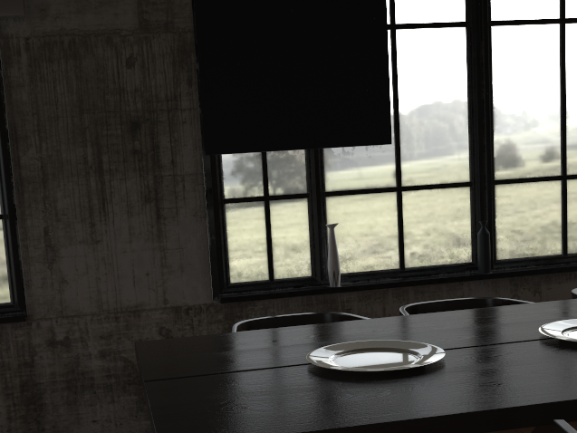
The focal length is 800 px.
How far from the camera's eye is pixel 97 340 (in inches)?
191

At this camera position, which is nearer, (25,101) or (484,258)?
(25,101)

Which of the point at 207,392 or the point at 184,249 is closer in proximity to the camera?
the point at 207,392

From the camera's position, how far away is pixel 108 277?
4866 mm

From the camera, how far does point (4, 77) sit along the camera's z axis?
4698mm

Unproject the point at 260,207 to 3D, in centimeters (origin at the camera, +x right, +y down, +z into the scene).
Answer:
(-18, -5, 518)

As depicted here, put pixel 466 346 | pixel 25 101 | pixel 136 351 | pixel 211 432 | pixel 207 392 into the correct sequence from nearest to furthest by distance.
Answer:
pixel 211 432 → pixel 207 392 → pixel 466 346 → pixel 136 351 → pixel 25 101

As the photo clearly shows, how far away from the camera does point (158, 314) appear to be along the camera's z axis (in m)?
4.94

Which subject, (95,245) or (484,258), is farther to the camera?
(484,258)

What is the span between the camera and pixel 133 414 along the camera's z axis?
493cm

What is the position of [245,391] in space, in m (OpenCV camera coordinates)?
(-0.15, 0.60, 2.71)

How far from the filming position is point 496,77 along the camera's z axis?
18.1 ft

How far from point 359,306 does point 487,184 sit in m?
1.20

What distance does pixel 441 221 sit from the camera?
5.47m

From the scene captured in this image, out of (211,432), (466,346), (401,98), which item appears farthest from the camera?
(401,98)

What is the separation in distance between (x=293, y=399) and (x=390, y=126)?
2993mm

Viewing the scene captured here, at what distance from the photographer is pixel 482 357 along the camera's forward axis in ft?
9.97

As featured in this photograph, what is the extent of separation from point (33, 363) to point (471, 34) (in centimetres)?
351

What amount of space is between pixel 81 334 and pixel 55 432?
25.0 inches

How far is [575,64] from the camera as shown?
5.65 meters

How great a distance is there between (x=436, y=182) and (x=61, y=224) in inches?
96.6

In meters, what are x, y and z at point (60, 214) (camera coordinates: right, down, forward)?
(-1.37, -0.01, 4.79)

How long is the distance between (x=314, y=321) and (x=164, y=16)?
2054 mm
